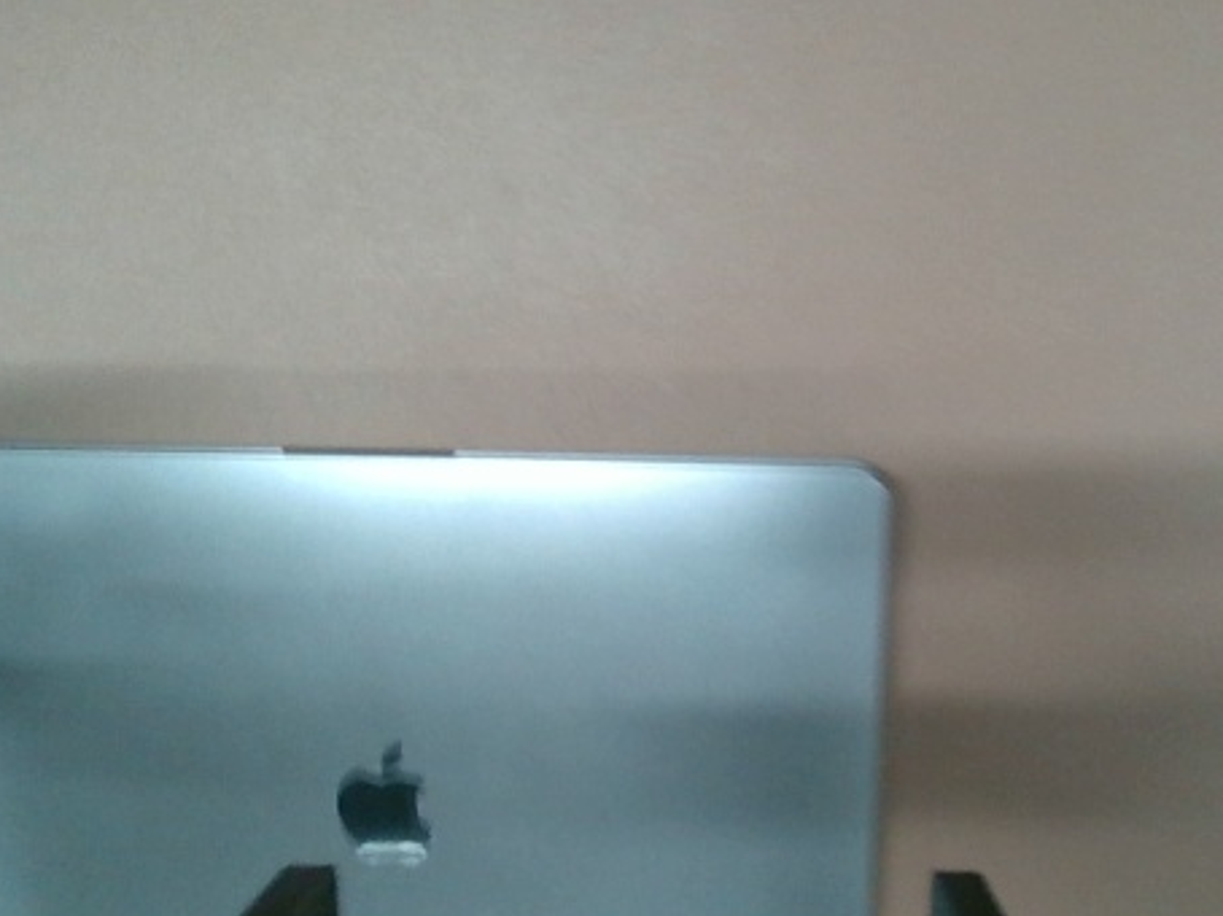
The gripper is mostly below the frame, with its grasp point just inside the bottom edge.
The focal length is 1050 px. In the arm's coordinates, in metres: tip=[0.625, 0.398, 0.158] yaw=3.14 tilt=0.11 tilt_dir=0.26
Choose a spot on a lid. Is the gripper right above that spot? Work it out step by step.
Lid: at (602, 680)
Going straight down, the gripper lands at: (725, 646)
Offset right in the image ≈ -0.038 m
Offset up in the image ≈ -0.010 m
Image right, in the arm's axes = (cos(yaw), sin(yaw)) = (cos(3.14), sin(3.14)) = (-1.000, 0.002)
Image up, in the arm's axes = (-sin(yaw), cos(yaw)) = (-0.002, -1.000)
Move = offset right × image right + offset up × image up = -0.038 × (-1.000, 0.002) + (-0.010) × (-0.002, -1.000) = (0.038, 0.010) m
New position = tip + move = (0.625, 0.398) + (0.038, 0.010) = (0.663, 0.408) m
Length of the move = √(0.038² + 0.010²) = 0.039 m
Lined up (within 0.02 m)? 0.039 ≥ 0.02, so no
